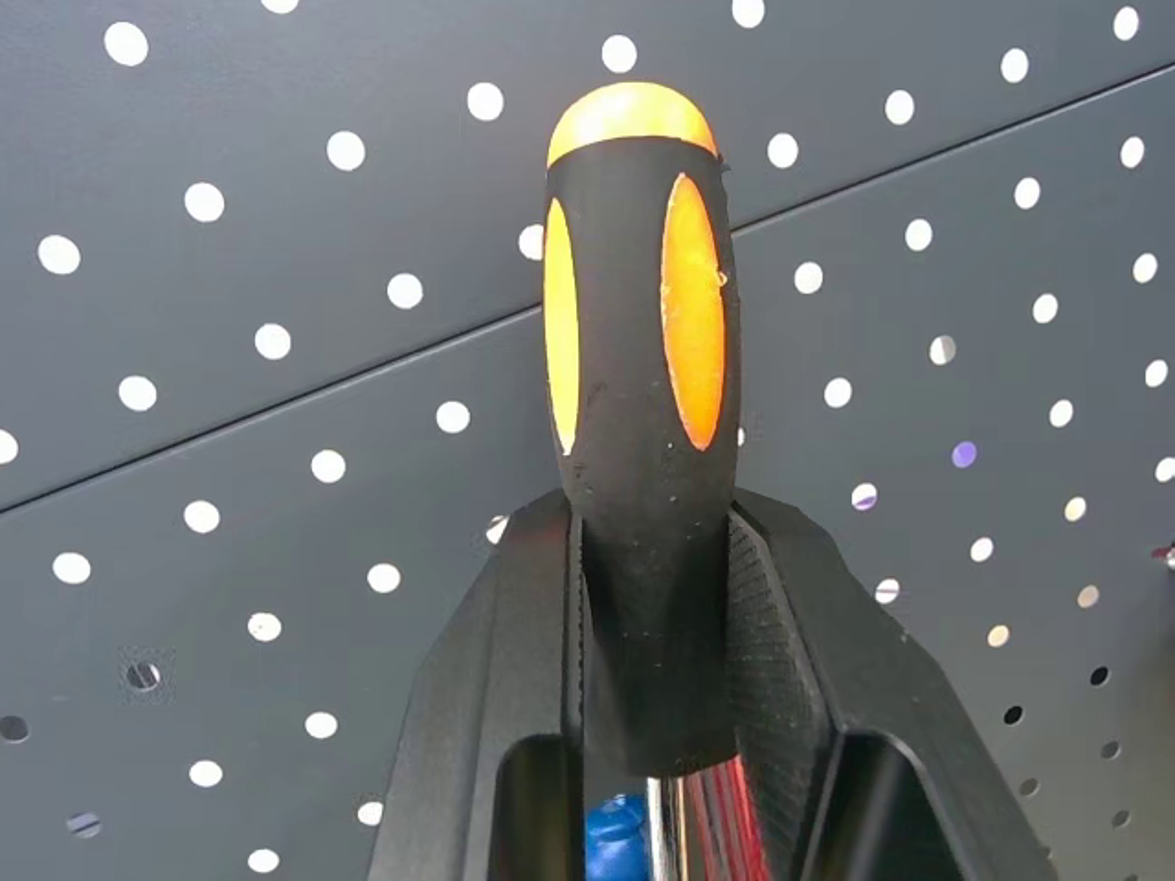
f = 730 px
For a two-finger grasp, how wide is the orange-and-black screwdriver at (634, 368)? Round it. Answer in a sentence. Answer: I'd say 2 cm.
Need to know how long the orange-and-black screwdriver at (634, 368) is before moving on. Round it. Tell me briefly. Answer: Roughly 8 cm.
